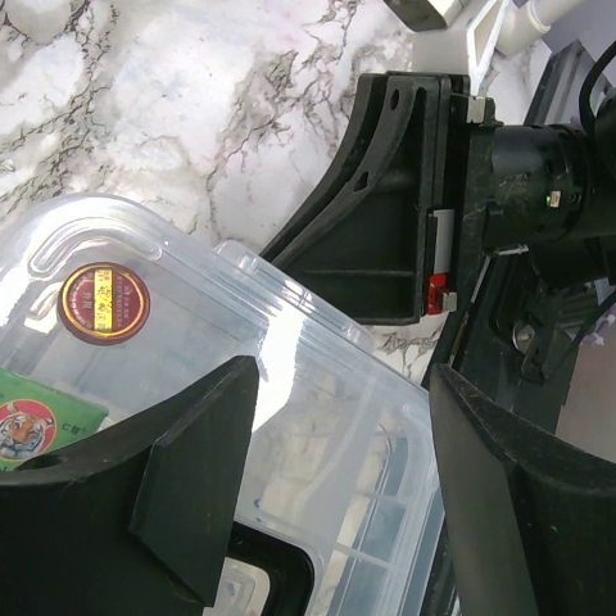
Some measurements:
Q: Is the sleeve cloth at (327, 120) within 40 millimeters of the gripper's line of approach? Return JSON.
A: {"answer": null}
Q: Is a round red tin in the frame? Return JSON.
A: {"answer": true}
Q: Locate a green packet with one point. Return JSON.
A: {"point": [7, 417]}
